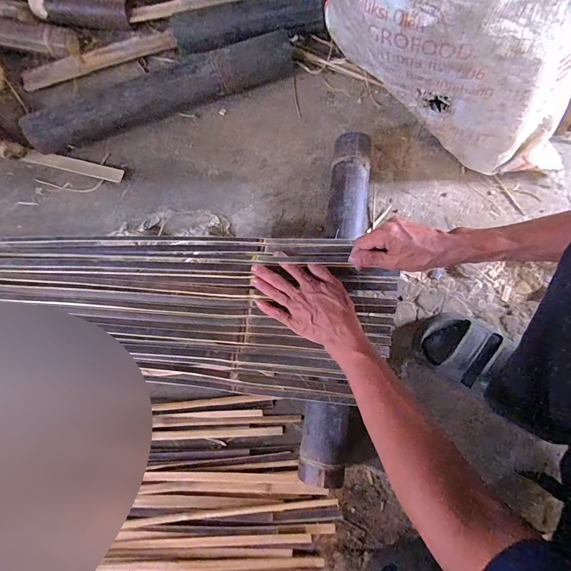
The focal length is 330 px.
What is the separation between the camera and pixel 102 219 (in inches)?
24.83

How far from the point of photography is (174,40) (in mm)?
708

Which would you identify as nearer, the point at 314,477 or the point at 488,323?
the point at 314,477

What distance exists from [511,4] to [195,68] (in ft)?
1.662

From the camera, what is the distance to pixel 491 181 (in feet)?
2.018

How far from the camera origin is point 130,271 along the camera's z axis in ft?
1.850

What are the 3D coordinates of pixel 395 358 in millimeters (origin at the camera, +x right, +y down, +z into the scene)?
(178, 118, 540)

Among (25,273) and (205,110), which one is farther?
(205,110)

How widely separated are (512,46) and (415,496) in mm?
491

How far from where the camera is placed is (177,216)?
629 millimetres

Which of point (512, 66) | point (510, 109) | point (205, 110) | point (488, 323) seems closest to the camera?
point (512, 66)

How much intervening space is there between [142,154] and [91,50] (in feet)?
0.896

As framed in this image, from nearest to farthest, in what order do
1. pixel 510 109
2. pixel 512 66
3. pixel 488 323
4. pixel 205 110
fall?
pixel 512 66, pixel 510 109, pixel 488 323, pixel 205 110

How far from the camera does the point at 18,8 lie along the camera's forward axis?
2.297 ft

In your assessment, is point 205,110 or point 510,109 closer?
point 510,109

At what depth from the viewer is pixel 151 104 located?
649 millimetres

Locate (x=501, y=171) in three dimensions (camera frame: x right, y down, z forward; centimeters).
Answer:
(38.4, -20.3, 59.5)

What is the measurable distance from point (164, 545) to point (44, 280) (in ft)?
1.520

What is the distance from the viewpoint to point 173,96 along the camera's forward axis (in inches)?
25.75

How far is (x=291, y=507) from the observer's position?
1.612 feet

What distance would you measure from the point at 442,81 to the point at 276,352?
17.50 inches

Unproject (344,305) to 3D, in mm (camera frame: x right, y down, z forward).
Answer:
(81, 28, 460)

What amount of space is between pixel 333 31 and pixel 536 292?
22.93 inches
